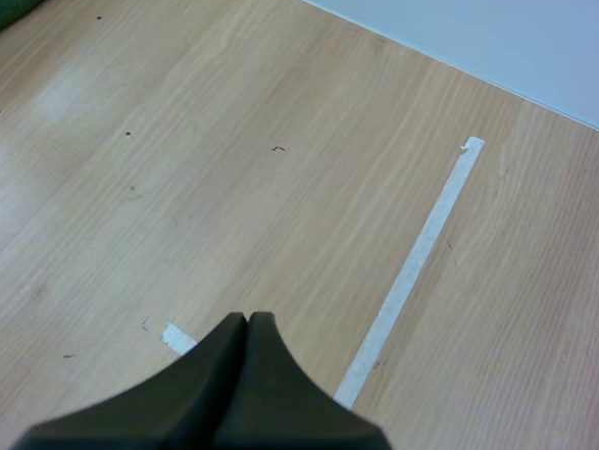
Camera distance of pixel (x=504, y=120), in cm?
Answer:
The depth is 31.5 cm.
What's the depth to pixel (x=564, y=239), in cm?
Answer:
The camera is 27.9 cm from pixel (x=564, y=239).
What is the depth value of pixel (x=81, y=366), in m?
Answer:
The camera is 0.243 m from pixel (x=81, y=366).
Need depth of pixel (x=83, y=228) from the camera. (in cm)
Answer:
The depth is 27.6 cm.
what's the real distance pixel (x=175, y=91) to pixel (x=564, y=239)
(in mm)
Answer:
I'd say 317 mm.
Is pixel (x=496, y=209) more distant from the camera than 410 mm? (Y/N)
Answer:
N.
